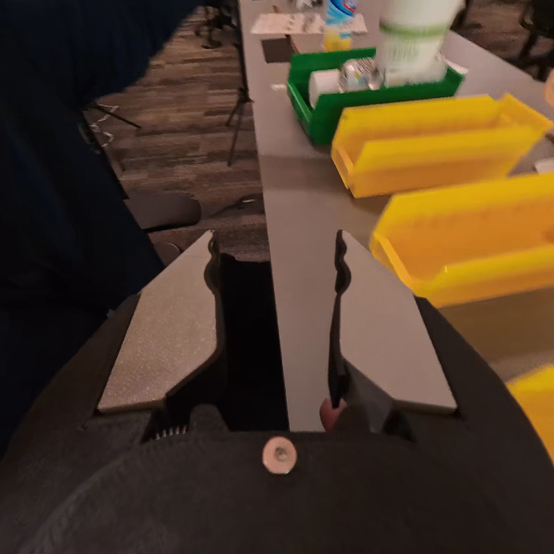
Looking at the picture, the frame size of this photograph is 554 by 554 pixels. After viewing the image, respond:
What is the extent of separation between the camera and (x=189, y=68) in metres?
2.901

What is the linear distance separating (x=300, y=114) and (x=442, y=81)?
26.3 cm

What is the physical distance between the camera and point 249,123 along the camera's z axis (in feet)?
7.141

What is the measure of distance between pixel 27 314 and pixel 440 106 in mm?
603

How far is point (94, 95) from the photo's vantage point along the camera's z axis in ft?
1.161

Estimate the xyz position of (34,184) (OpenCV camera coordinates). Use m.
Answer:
(-0.212, -0.081, 0.246)

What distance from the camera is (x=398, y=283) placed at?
3.84 inches

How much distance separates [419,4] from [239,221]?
1.327 metres

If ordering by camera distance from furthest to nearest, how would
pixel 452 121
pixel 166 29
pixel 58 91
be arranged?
pixel 452 121 → pixel 166 29 → pixel 58 91

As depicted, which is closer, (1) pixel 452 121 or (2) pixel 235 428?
(2) pixel 235 428

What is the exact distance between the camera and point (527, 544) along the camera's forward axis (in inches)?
1.70

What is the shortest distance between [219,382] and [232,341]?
17.33 inches

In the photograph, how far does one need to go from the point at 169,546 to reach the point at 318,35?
135.4 centimetres

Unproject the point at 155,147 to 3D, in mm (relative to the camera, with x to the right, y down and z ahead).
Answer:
(-865, -926, 1989)

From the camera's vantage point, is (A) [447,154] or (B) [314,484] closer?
(B) [314,484]

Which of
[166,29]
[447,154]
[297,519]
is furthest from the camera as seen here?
[447,154]

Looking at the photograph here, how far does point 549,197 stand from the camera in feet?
1.164

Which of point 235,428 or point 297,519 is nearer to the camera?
point 297,519

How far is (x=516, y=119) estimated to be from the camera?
1.440 ft

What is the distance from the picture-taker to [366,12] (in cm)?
118.1

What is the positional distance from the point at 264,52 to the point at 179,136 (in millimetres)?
1385

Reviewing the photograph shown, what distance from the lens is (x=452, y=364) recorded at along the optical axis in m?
0.071

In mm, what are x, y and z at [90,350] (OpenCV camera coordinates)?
(-47, 18, 74)
